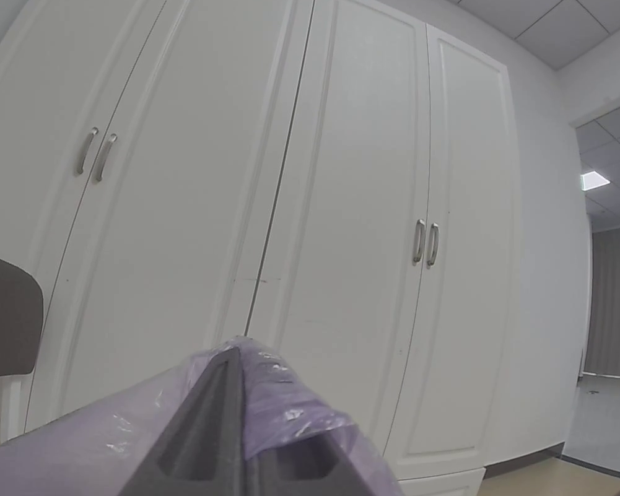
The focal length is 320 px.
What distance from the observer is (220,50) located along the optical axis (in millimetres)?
661

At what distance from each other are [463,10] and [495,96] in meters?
1.56

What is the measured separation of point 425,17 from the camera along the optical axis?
170.4 centimetres

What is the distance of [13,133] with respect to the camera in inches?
18.86

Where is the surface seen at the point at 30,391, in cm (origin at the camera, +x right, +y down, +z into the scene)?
(-53.5, 32.0, 47.7)

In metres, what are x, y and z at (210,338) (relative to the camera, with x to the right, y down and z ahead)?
(-0.191, 0.184, 0.616)

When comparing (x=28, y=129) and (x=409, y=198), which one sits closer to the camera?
(x=28, y=129)

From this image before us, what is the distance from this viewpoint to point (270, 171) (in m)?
0.69

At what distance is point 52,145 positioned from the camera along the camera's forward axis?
0.51 meters

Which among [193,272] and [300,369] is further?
[300,369]

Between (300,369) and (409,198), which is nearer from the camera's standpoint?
(300,369)

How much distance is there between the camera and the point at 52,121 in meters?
0.51

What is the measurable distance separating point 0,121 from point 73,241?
347mm

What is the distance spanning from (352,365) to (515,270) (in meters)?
0.59

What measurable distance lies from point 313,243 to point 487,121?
0.74 m

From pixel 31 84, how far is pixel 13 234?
0.36 meters

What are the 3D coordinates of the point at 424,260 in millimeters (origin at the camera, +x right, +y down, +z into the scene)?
(287, 35, 810)

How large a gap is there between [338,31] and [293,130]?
0.36 m

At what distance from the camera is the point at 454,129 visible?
89.5 centimetres

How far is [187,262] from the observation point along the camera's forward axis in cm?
61.0

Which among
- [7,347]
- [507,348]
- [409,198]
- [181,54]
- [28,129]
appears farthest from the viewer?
[507,348]

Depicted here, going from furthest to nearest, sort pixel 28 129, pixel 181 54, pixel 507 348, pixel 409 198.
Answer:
pixel 507 348 → pixel 409 198 → pixel 181 54 → pixel 28 129

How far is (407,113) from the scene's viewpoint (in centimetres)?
83.5
